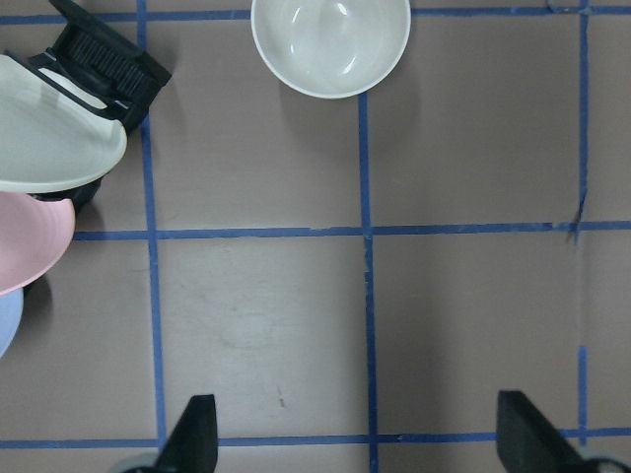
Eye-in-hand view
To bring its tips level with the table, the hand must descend 35.2 cm.
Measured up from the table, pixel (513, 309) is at 0.0 cm.
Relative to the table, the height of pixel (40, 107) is 3.4 cm.
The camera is 50.8 cm above the table.
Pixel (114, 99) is 2.4 cm above the table.
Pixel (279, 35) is 2.8 cm above the table.
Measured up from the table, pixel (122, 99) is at 1.9 cm.
